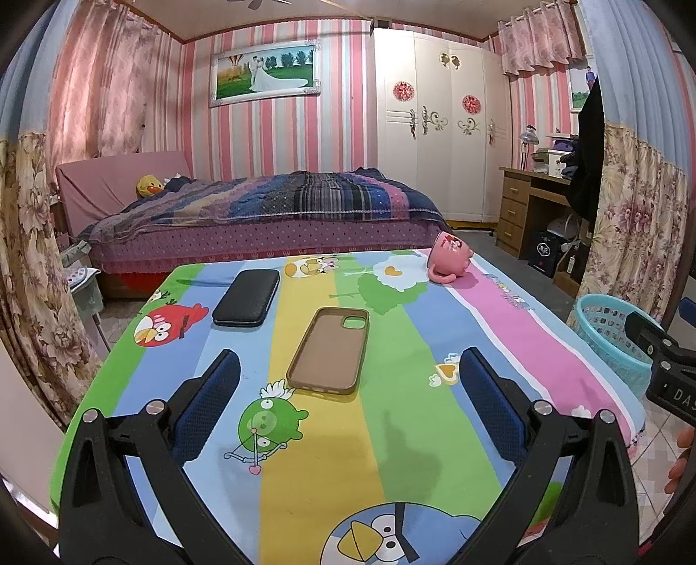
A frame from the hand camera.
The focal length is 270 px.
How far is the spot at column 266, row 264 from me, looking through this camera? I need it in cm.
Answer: 53.6
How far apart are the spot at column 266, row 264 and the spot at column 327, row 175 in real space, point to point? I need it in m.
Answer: 1.760
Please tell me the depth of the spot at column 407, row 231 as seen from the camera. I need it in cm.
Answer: 121.2
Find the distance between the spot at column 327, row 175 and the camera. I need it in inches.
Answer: 82.7
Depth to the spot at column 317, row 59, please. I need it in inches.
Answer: 91.6
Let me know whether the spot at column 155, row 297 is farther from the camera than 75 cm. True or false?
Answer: false
